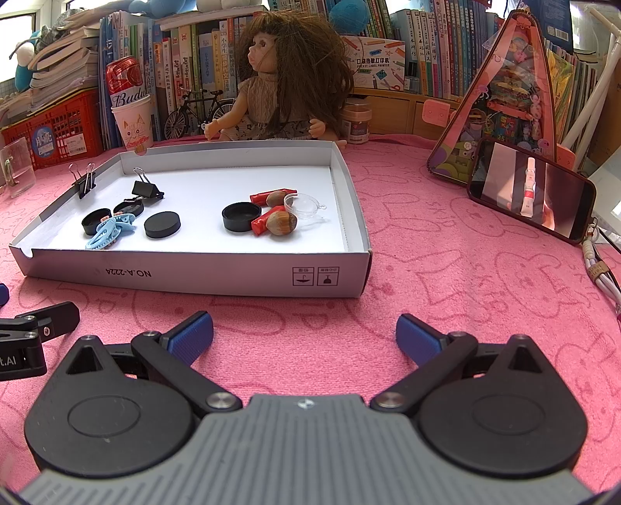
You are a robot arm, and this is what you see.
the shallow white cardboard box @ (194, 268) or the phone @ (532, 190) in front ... shallow white cardboard box
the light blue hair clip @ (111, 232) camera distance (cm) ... 20.7
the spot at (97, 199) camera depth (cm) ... 28.2
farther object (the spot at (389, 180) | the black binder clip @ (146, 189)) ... spot at (389, 180)
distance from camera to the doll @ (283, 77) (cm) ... 35.0
